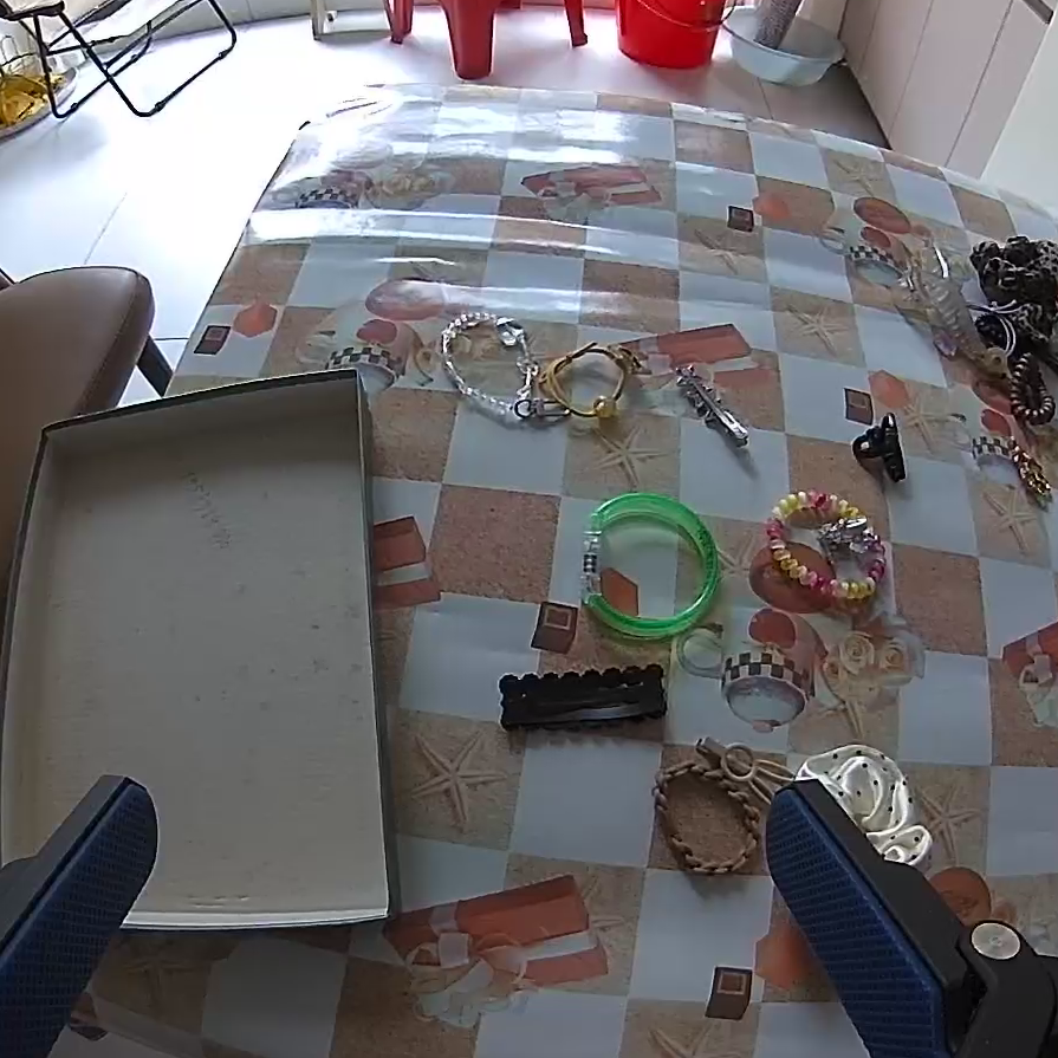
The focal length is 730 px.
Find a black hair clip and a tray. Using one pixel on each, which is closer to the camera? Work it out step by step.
Black hair clip: pixel (544, 701), depth ~ 35.3 cm
Tray: pixel (189, 594), depth ~ 38.9 cm
Depths: 35.3 < 38.9
Closer to the camera: black hair clip
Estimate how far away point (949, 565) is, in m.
0.367
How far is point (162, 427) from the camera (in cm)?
41.7
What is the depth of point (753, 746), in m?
0.340
